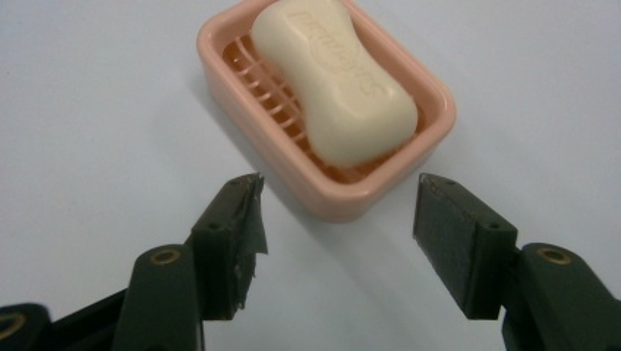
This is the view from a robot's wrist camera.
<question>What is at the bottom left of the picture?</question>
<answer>A dark gripper finger</answer>
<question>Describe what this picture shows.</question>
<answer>A cream bar of soap sits in a pink dish on a plain white surface, with two dark gripper fingers reaching in from the bottom of the picture.</answer>
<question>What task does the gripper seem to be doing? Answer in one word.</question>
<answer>Grasping</answer>
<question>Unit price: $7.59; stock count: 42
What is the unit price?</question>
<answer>The unit price is $7.59.</answer>
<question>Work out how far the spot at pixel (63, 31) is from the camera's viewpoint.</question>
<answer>19.2 centimeters.</answer>
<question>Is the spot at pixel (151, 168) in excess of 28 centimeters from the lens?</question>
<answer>No.</answer>
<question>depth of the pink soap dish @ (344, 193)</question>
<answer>13.0 centimeters.</answer>
